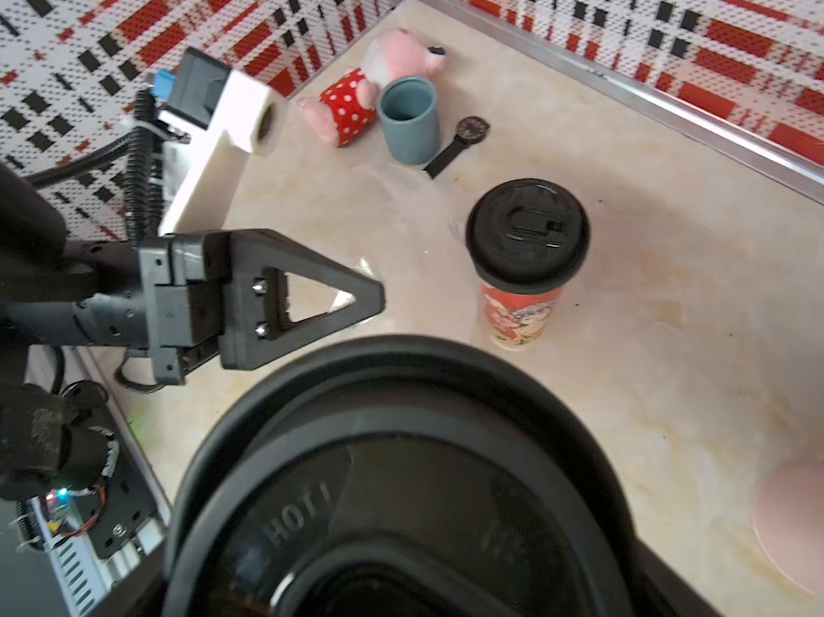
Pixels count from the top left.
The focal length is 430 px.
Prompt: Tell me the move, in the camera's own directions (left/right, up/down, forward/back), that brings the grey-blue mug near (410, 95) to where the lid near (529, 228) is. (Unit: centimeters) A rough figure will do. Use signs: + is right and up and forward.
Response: [7, -21, -25]

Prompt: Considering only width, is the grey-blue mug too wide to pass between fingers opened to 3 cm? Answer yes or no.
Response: yes

